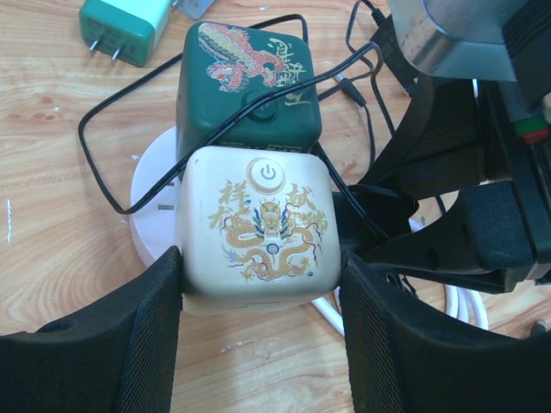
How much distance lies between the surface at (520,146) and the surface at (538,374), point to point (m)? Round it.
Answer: 0.07 m.
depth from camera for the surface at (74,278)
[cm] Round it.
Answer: 19 cm.
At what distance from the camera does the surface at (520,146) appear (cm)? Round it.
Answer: 10 cm.
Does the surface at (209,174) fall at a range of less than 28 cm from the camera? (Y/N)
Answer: Y.
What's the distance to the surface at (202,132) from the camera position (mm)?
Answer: 145 mm.
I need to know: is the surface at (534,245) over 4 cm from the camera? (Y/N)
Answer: Y.
